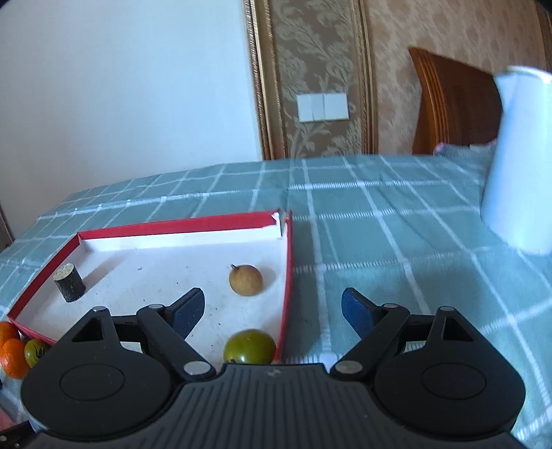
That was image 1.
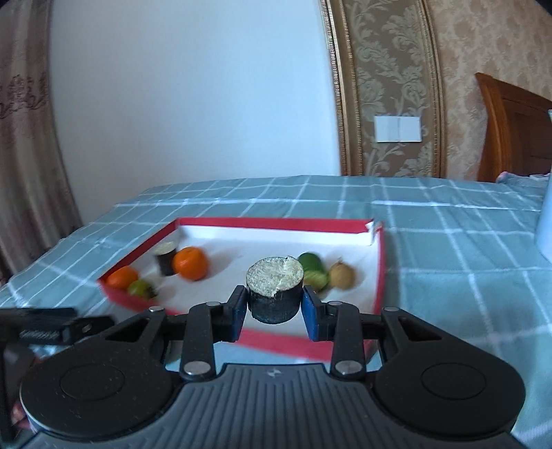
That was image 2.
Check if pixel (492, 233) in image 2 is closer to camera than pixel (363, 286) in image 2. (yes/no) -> no
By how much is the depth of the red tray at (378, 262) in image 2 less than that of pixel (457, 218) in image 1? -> 0.05 meters
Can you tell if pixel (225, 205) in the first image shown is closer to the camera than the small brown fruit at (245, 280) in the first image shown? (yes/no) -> no
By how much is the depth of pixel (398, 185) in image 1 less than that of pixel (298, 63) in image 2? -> 0.34 meters
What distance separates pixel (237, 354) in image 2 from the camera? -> 0.20 meters
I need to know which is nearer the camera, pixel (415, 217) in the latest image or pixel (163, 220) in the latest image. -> pixel (415, 217) in the latest image
